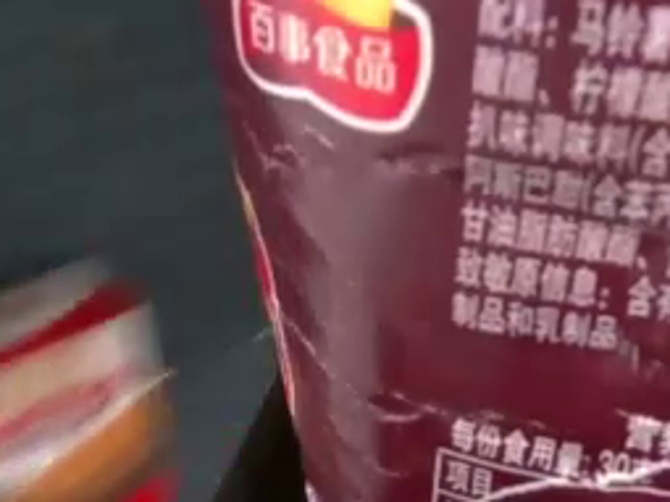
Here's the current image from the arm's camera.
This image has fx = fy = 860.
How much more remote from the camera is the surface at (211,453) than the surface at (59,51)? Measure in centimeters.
approx. 11.5 centimeters
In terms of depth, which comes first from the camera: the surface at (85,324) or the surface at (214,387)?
the surface at (85,324)
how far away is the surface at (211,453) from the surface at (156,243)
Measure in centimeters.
approx. 12.9 centimeters
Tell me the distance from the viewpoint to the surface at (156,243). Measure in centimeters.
approx. 44.5 centimeters
